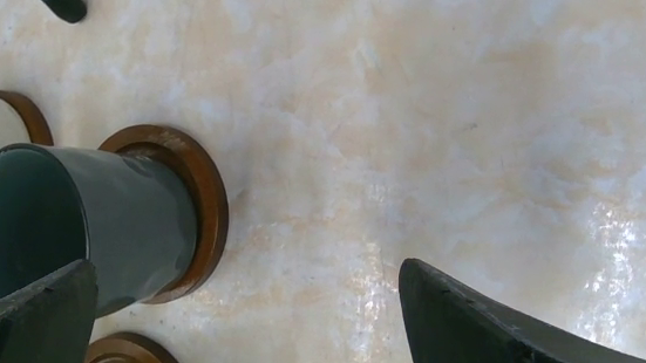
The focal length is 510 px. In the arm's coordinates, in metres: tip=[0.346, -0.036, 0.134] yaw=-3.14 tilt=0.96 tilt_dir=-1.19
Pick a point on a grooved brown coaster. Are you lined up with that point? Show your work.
Grooved brown coaster: at (151, 141)
Where the gripper would land if it went straight down: (363, 241)
Gap right in the image ≈ -0.125 m
Gap up in the image ≈ 0.055 m
Image right, in the arm's axes = (cos(yaw), sin(yaw)) = (cos(-3.14), sin(-3.14)) = (-1.000, -0.002)
Image up, in the arm's axes = (-sin(yaw), cos(yaw)) = (0.002, -1.000)
Move = gap right * image right + gap up * image up = -0.125 * (-1.000, -0.002) + 0.055 * (0.002, -1.000) = (0.125, -0.055) m
New position = tip + move = (0.346, -0.036) + (0.125, -0.055) = (0.471, -0.091) m
Distance to move = sqrt(0.125^2 + (-0.055)^2) = 0.137 m
Lined up (within 0.02 m)? 0.137 >= 0.02, so no
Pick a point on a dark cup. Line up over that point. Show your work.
Dark cup: at (47, 228)
Where the gripper would land if it went straight down: (363, 241)
Gap right in the image ≈ -0.164 m
Gap up in the image ≈ 0.003 m
Image right, in the arm's axes = (cos(yaw), sin(yaw)) = (cos(-3.14), sin(-3.14)) = (-1.000, -0.002)
Image up, in the arm's axes = (-sin(yaw), cos(yaw)) = (0.002, -1.000)
Move = gap right * image right + gap up * image up = -0.164 * (-1.000, -0.002) + 0.003 * (0.002, -1.000) = (0.164, -0.003) m
New position = tip + move = (0.346, -0.036) + (0.164, -0.003) = (0.510, -0.039) m
Distance to move = sqrt(0.164^2 + (-0.003)^2) = 0.164 m
Lined up before moving (within 0.02 m)? 0.164 >= 0.02, so no
